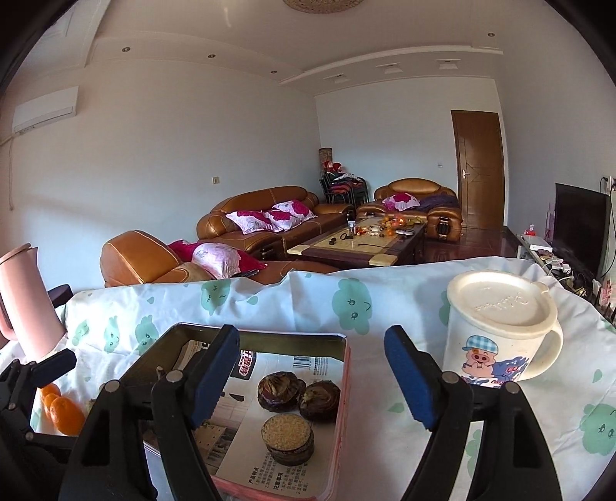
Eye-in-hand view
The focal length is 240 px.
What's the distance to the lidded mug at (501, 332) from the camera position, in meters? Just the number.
0.104
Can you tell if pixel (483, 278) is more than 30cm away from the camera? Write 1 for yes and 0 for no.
0
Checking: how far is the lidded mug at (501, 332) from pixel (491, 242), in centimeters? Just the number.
371.9
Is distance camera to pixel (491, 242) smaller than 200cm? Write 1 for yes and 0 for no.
0
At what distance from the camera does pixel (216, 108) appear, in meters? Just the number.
2.406
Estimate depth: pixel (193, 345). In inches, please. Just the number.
9.8
